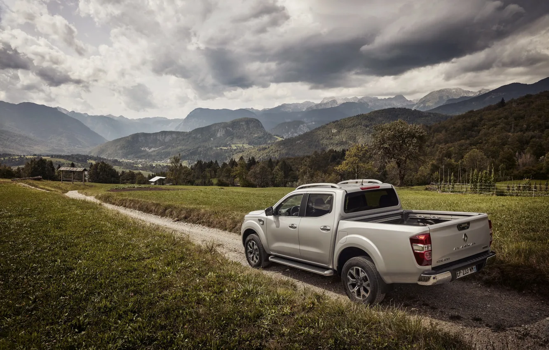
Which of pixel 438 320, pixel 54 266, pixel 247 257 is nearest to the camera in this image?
pixel 438 320

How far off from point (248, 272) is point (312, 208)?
89.3 inches

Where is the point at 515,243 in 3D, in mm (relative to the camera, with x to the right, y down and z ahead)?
(6418, 1825, 7398)

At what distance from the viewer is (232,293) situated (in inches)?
212

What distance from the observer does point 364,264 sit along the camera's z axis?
17.8ft

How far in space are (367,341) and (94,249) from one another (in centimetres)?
774

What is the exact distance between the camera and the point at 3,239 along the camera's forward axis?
8789 mm

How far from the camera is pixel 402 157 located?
5131 cm

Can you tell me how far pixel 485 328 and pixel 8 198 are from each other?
28894mm

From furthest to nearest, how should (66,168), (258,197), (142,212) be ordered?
1. (66,168)
2. (258,197)
3. (142,212)

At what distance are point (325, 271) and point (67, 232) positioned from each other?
30.3 feet

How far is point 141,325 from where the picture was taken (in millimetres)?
4258

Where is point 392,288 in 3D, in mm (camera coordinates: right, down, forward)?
(2326, 2229, 5461)

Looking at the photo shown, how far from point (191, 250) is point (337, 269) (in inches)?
187

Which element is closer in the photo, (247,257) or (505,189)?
(247,257)

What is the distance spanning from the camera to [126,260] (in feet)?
23.9

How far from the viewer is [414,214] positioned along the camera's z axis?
7266mm

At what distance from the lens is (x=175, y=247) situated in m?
8.86

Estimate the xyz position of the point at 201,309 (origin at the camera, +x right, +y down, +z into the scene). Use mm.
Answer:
(-1246, 2312, 4766)

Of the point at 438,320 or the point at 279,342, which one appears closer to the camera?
the point at 279,342

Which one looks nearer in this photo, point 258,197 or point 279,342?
point 279,342

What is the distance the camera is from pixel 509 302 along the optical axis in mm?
5562

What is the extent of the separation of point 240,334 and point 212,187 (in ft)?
185
